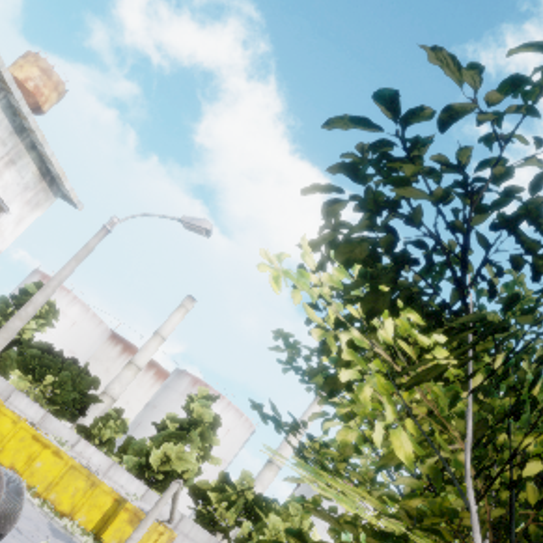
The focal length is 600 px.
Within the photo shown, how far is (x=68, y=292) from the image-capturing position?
7854 cm

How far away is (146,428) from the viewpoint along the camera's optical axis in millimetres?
69040

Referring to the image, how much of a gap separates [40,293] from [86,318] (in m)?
66.1

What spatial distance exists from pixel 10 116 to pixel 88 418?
56670 millimetres

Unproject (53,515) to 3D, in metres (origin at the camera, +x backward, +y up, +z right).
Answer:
(-27.65, -11.83, -10.49)

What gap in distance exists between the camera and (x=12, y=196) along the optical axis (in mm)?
19786

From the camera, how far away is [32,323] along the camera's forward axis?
45666 millimetres

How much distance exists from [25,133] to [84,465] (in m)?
19.1

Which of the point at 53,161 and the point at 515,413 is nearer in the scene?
the point at 515,413

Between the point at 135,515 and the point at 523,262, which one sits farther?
the point at 135,515

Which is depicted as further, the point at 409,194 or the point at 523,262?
the point at 523,262

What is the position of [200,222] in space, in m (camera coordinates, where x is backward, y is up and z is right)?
(-16.78, 1.19, -1.90)

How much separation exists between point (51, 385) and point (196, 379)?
30082mm

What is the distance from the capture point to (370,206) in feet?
8.68

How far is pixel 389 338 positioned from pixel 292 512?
3730 centimetres

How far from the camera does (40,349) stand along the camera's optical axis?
4413 cm

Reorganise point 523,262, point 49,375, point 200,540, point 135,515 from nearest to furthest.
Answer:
point 523,262, point 135,515, point 200,540, point 49,375

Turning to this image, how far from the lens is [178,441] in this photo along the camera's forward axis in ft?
136

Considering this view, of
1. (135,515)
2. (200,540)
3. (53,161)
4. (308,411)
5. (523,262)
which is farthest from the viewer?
(308,411)

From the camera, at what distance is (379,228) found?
11.1 ft

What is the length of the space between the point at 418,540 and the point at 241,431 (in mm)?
71780

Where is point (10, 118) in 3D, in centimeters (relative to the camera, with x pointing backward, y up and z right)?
(-1841, 421, -747)

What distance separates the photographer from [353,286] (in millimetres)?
3186
